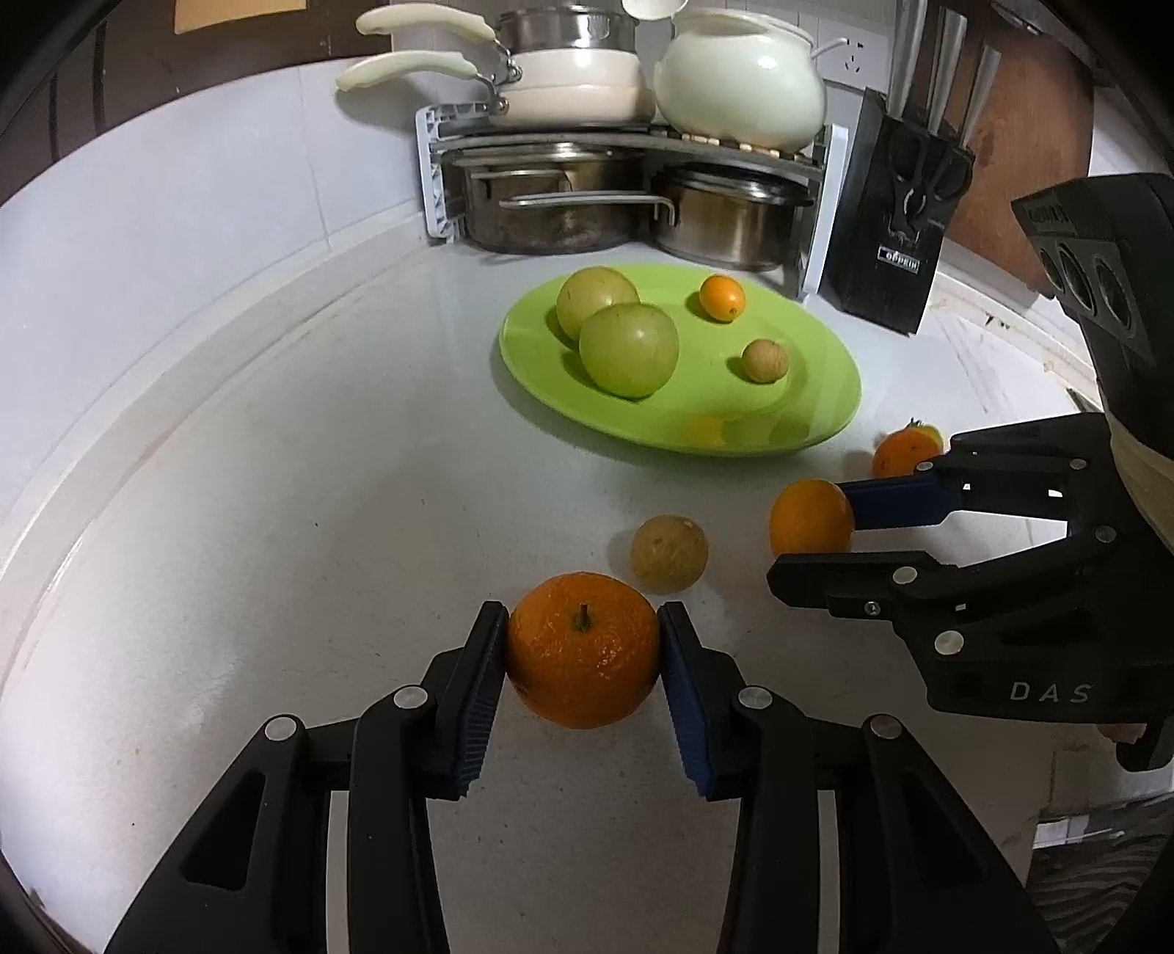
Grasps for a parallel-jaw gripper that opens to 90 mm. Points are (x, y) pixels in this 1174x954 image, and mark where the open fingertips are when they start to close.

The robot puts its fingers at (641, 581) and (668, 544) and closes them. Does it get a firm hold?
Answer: No

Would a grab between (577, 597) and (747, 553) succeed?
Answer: No

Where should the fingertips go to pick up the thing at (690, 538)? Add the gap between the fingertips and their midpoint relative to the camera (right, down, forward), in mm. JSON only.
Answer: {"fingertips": [[621, 640], [700, 507]], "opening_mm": 66, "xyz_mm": [31, 25, 161]}

